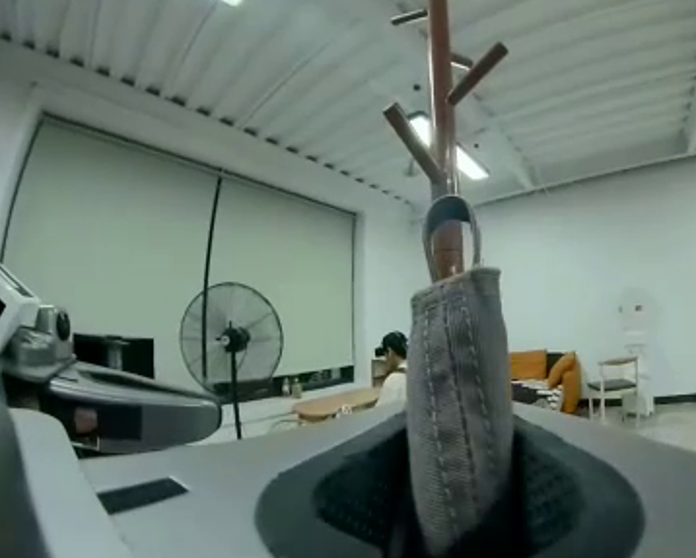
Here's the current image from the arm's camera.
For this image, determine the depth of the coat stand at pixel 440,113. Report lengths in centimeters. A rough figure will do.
36 centimeters.

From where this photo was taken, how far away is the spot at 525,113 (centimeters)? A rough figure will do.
240 centimeters.

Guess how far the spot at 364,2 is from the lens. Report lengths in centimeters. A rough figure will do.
147 centimeters.

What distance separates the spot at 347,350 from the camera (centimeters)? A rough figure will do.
458 centimeters.

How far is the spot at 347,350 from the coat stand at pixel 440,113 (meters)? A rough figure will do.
4.42 meters.

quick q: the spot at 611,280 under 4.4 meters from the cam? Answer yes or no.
Yes.

